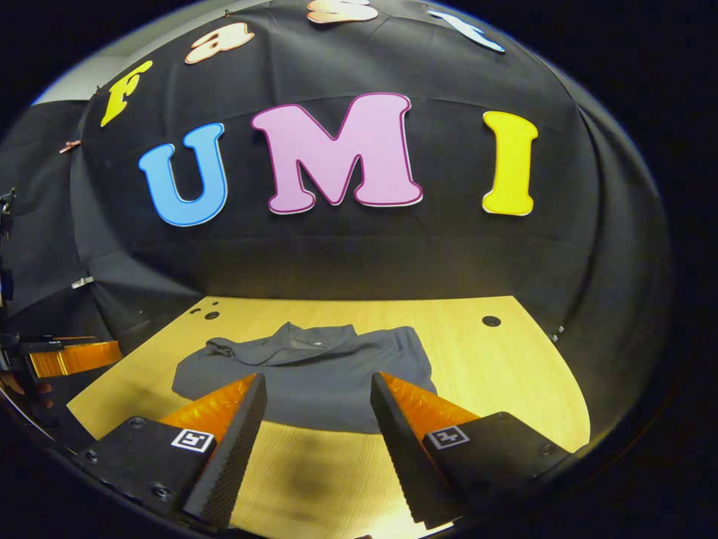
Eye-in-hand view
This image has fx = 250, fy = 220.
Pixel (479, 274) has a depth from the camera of 62.0 cm.
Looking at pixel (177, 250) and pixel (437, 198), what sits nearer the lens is pixel (437, 198).
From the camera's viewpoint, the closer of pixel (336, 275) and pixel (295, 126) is pixel (295, 126).
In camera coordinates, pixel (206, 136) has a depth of 41.5 cm.
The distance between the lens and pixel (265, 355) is 48.1 cm.
